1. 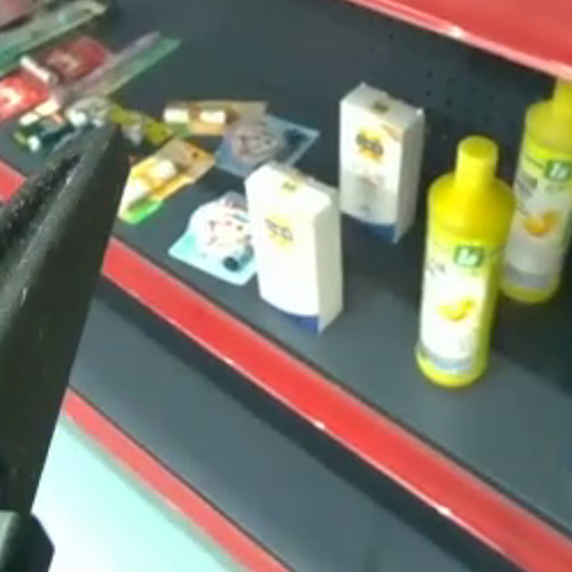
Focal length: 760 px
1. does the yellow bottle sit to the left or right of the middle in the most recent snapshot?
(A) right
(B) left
A
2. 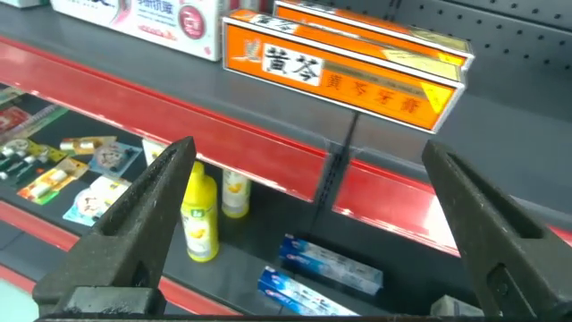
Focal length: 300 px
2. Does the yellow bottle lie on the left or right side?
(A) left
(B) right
A
